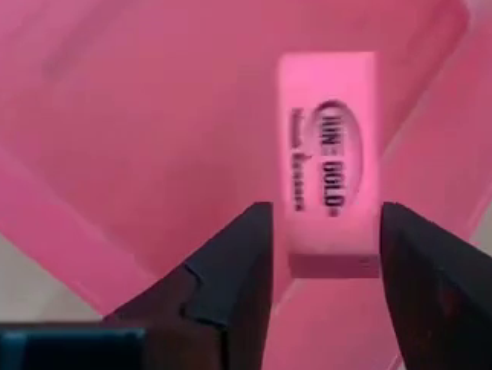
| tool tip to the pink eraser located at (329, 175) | 1.8 cm |
